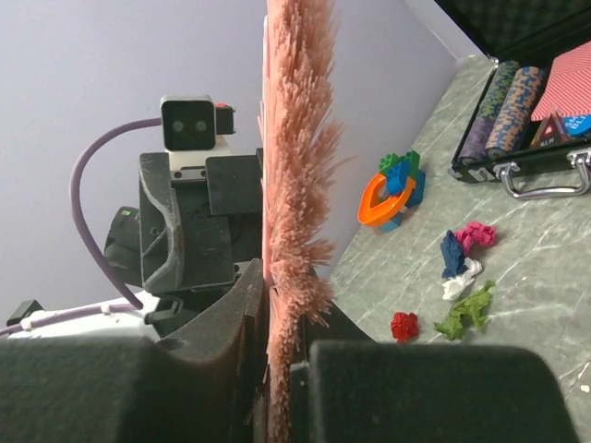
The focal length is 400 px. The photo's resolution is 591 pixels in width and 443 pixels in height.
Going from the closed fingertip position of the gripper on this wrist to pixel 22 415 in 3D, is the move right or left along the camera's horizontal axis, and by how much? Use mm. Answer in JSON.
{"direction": "left", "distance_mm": 16}

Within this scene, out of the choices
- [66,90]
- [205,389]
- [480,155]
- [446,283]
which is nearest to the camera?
[205,389]

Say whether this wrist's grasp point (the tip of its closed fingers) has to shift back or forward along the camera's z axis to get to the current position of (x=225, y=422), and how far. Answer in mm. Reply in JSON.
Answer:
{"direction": "back", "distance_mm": 91}

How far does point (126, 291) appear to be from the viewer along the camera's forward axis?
383 millimetres

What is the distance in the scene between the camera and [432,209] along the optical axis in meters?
0.633

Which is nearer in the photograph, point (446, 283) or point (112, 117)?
point (446, 283)

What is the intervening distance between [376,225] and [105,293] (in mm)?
502

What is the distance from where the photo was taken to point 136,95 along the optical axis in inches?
27.33

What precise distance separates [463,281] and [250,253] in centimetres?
30.7

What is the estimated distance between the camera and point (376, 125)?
0.821 metres

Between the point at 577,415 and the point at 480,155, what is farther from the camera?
the point at 480,155

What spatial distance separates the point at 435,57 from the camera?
82.8cm

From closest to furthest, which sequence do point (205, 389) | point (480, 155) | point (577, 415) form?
1. point (205, 389)
2. point (577, 415)
3. point (480, 155)

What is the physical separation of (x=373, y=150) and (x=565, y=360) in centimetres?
55.6

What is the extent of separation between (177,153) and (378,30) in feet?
2.066

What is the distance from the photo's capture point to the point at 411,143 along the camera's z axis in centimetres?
85.0

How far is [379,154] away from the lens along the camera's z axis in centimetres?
83.5

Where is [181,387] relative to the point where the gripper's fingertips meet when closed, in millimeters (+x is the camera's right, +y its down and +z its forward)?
(-7, -2, -110)

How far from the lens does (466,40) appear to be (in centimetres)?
77.6

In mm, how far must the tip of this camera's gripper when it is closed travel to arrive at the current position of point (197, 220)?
154

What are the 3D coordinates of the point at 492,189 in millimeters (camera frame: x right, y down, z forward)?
(269, -44, 541)

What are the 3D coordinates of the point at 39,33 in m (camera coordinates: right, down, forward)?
(-0.413, -0.303, 0.641)

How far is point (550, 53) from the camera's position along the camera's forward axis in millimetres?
550

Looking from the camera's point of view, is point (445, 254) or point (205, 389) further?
point (445, 254)

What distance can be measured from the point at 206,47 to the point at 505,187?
544 mm

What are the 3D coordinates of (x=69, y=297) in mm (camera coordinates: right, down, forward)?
(-401, 135, 711)
